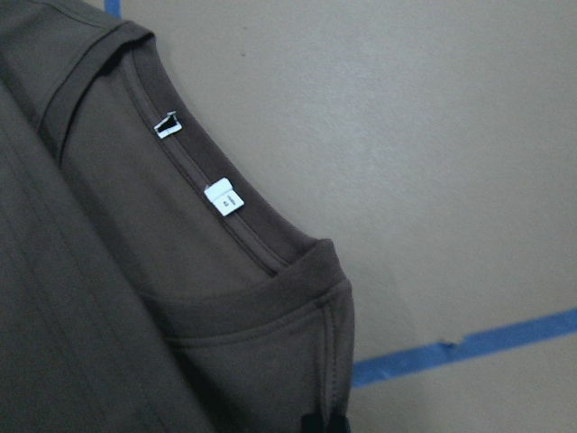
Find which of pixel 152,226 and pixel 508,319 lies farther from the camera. pixel 152,226
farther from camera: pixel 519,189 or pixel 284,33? pixel 284,33
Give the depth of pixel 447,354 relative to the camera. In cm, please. 17.7 cm
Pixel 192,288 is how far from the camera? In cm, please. 19.7 cm
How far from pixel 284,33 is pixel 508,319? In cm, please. 19.4 cm
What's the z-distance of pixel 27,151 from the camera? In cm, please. 22.0 cm
